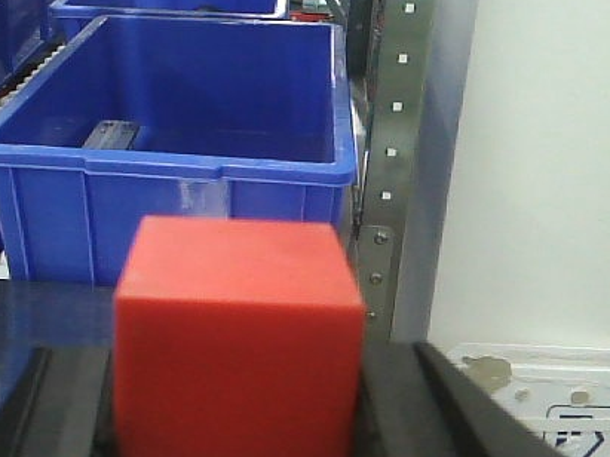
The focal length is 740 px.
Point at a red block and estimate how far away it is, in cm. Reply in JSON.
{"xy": [241, 313], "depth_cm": 9.1}
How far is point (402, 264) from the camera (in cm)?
94.5
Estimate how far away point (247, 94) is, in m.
1.04
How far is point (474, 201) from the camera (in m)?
0.84
